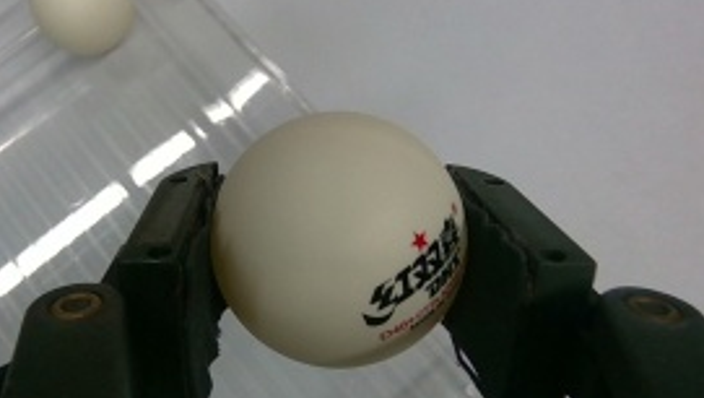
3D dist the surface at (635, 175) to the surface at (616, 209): 1.7 cm.
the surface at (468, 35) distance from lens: 26.3 cm.
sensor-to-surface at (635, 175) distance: 25.8 cm.
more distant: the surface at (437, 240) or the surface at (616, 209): The surface at (616, 209).
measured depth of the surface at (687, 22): 27.5 cm.
